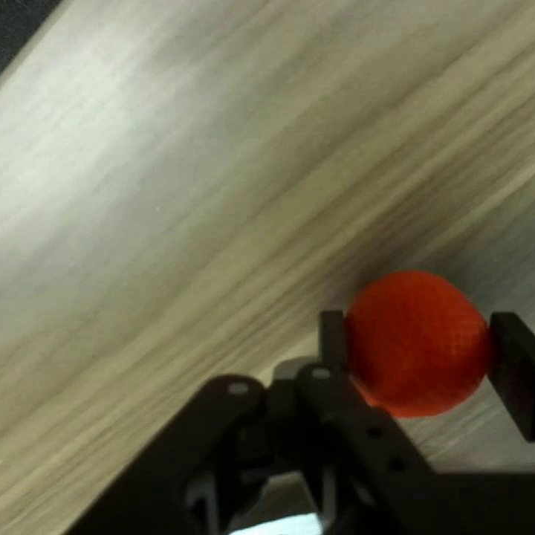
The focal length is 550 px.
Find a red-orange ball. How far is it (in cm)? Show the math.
Position in the image: (418, 333)
Edges: (413, 271), (424, 416)
Size in the image = √((424 - 413)² + (416 - 271)²) = 145 px
True size ≈ 4.1 cm
Depth = focal length · true size / size in the image = 550 · 4.1 / 145 = 15.6 cm
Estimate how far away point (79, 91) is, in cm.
16.0
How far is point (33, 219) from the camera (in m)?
0.175
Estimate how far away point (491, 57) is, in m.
0.158
